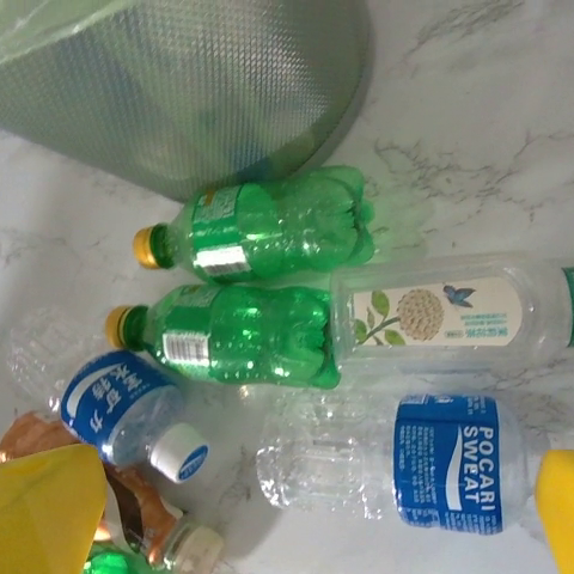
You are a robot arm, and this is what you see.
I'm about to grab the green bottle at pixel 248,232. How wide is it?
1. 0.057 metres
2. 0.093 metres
1
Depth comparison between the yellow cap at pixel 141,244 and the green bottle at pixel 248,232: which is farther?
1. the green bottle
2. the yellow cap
2
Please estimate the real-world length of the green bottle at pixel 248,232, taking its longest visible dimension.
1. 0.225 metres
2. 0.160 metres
2
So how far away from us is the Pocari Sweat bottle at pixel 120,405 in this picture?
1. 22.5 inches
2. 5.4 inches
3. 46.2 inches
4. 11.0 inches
4
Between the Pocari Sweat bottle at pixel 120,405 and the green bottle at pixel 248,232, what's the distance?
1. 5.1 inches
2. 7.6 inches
1
